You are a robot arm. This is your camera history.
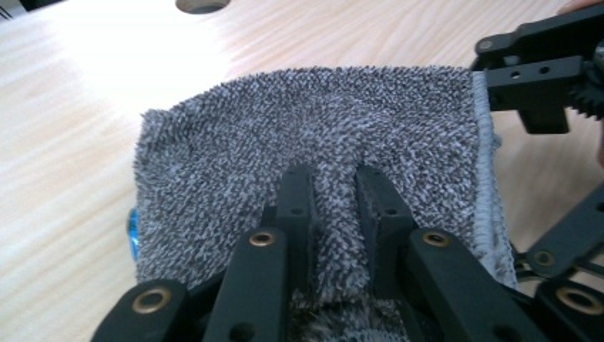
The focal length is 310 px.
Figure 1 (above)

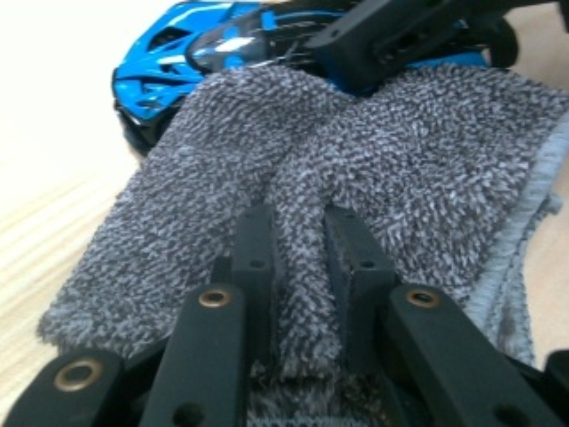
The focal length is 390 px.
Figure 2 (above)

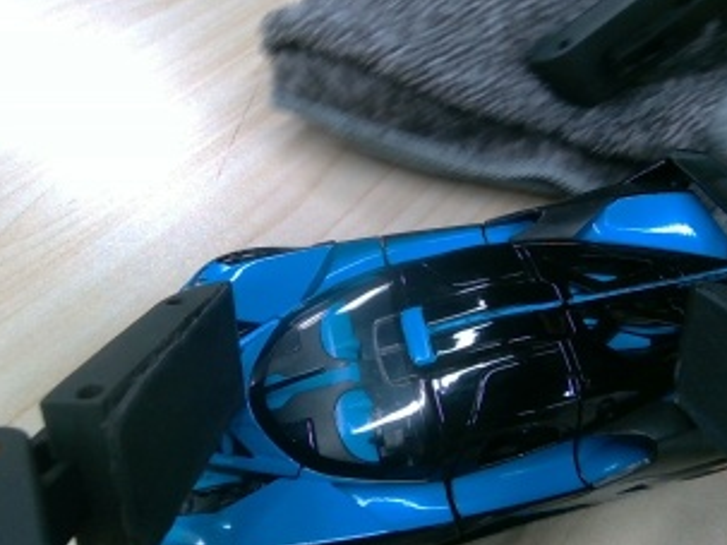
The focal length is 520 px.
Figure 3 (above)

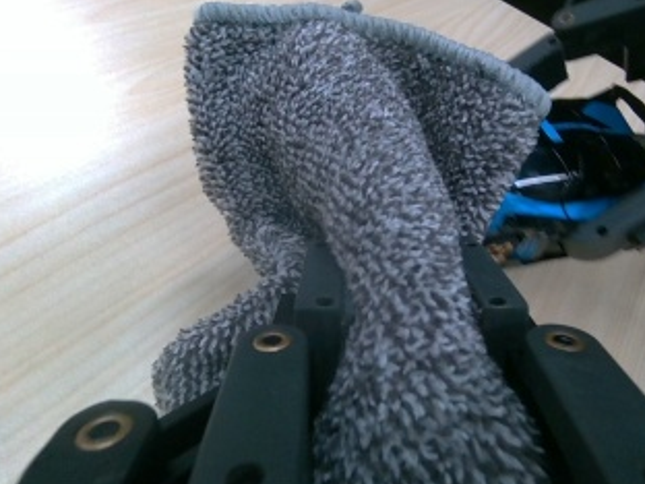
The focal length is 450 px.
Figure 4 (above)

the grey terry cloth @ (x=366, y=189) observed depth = 8.5 centimetres.
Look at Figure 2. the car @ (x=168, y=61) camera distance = 14.4 centimetres.
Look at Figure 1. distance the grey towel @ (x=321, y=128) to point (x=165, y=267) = 6.8 centimetres.
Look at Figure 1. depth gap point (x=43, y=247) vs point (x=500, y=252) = 6.0 centimetres.
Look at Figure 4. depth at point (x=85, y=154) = 20.2 centimetres.
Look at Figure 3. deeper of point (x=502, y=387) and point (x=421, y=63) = Point (x=421, y=63).
